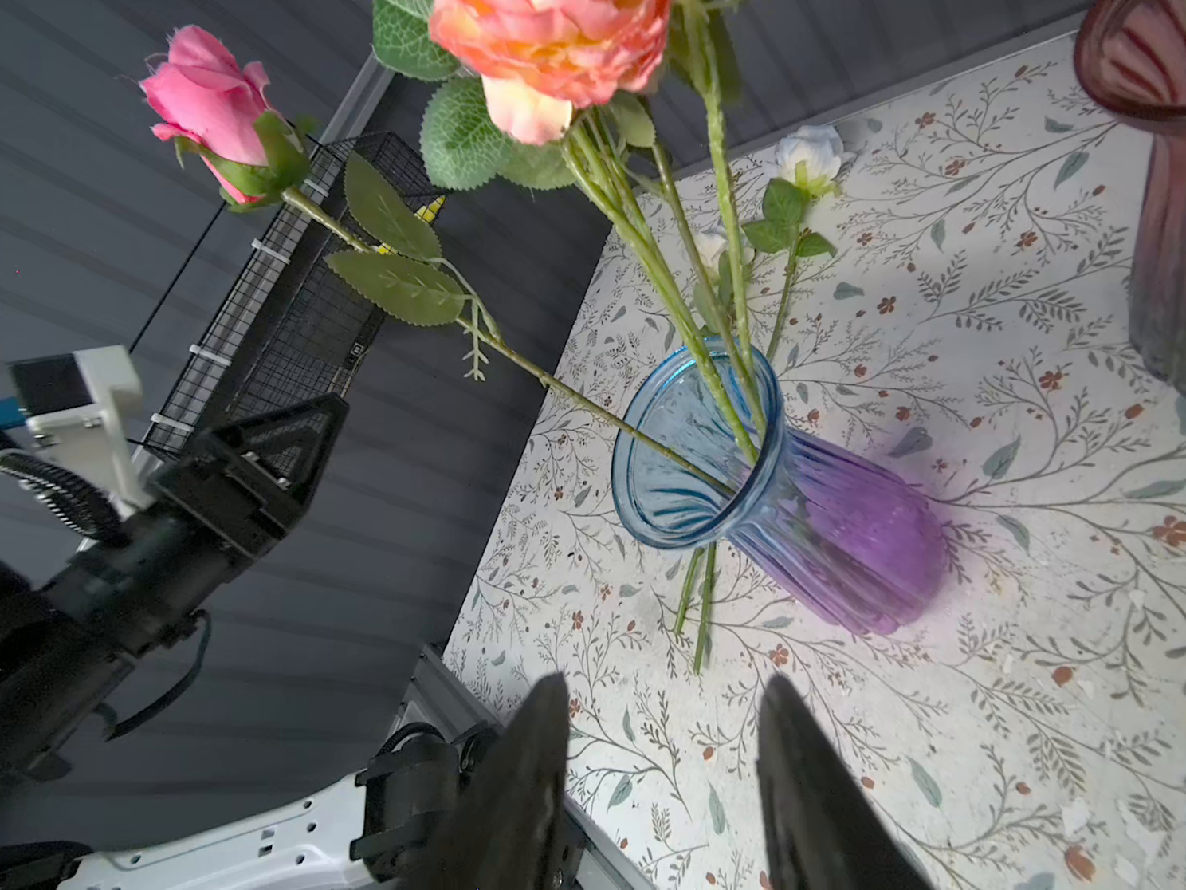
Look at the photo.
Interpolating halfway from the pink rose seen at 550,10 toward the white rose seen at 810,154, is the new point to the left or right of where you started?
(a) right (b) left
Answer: a
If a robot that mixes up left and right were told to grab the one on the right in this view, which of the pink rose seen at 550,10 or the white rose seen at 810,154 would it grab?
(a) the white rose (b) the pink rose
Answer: b
